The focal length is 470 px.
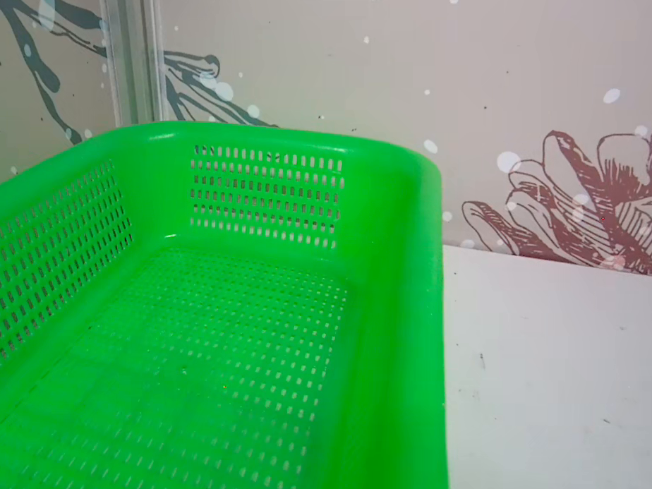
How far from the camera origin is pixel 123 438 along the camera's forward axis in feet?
0.781

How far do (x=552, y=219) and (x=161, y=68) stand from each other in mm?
405

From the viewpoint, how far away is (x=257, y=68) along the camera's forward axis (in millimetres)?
476

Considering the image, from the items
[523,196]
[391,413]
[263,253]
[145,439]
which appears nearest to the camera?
[391,413]

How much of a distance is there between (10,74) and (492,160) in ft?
1.374

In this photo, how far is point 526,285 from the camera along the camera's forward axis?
42.4 centimetres

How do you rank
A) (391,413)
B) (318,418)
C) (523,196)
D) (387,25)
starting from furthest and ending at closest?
(523,196) > (387,25) > (318,418) > (391,413)

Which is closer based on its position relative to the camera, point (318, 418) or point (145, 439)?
point (145, 439)

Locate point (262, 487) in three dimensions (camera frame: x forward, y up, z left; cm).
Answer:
(22.8, -11.3, 3.2)

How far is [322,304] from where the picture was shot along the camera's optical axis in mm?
364

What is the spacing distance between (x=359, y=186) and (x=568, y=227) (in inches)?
8.75

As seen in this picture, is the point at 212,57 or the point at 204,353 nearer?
the point at 204,353

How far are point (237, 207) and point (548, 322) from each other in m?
0.251

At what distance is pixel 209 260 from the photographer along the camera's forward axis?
396mm

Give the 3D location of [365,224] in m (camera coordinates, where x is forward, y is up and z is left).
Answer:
(0.391, 0.014, -0.027)

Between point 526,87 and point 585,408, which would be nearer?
point 585,408

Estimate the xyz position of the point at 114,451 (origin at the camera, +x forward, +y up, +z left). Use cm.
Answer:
(23.1, -10.3, 11.2)

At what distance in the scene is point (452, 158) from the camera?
0.487 meters

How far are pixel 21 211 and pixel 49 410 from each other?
11.8 centimetres

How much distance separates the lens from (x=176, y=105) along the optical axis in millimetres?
499

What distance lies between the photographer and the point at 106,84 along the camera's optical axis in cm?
45.1

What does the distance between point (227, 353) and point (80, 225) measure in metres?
0.144

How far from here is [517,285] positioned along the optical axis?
16.62 inches
